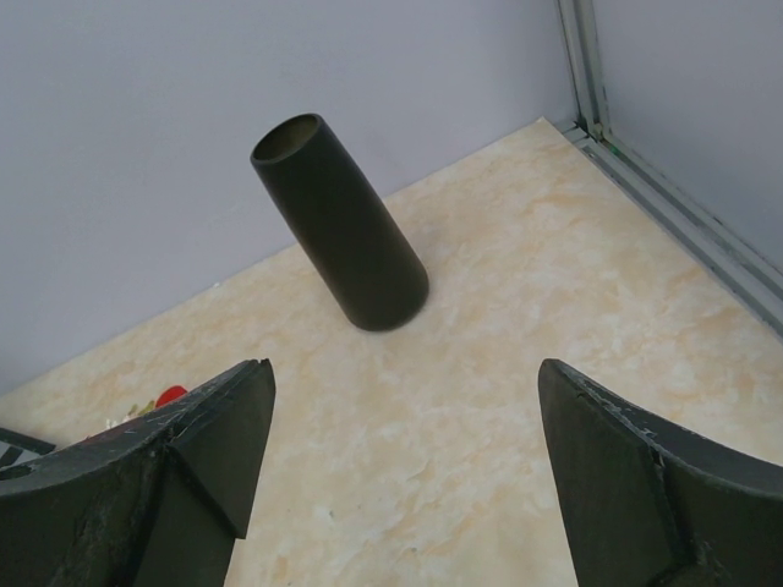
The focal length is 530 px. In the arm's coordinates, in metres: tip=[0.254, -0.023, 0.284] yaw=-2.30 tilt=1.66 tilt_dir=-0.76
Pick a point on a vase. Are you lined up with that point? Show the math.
Vase: pixel (351, 239)
Going straight down, the gripper lands: below the picture
Offset right in the picture ≈ -0.116 m
Offset up in the picture ≈ 0.283 m
Picture right, in the arm's axes = (cos(yaw), sin(yaw)) = (cos(-2.30), sin(-2.30)) = (-0.666, -0.746)
Picture up, in the arm's axes = (-sin(yaw), cos(yaw)) = (0.746, -0.666)
Move = offset right × picture right + offset up × picture up = -0.116 × (-0.666, -0.746) + 0.283 × (0.746, -0.666) = (0.288, -0.102) m
New position = tip + move = (0.254, -0.023) + (0.288, -0.102) = (0.542, -0.125) m
Distance to move = √(0.288² + (-0.102)²) = 0.306 m
Lined up (within 0.02 m)? 0.306 ≥ 0.02, so no
